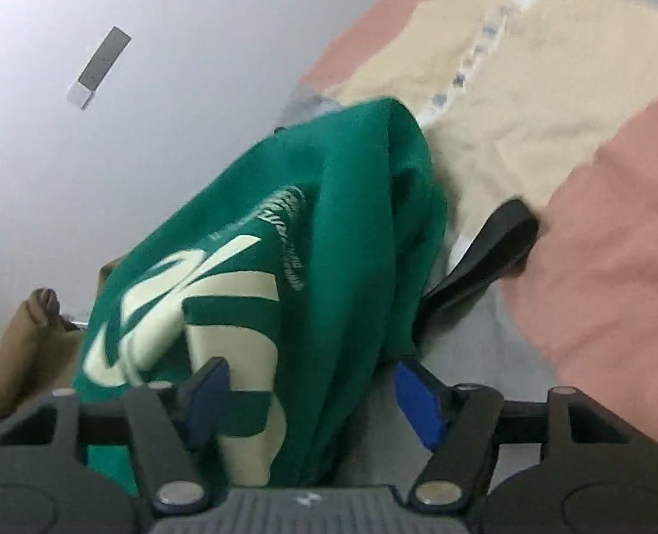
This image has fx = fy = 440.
Could you estimate how far point column 123, row 189 is from the camera? Answer: 168.6 cm
If I'm looking through this camera, how far away is point column 518, row 374? Answer: 19.3 cm
Compare the depth of point column 452, row 53 and point column 407, row 397. Which is farther? Answer: Point column 452, row 53
Looking at this photo, would you say point column 342, row 89 is nearer to the camera than point column 237, row 95? Answer: Yes
Give an estimate of the distance between point column 123, row 189 and point column 452, row 53. Answer: 161.0 cm
What is the distance between the camera and point column 356, row 367? Answer: 21.2 cm
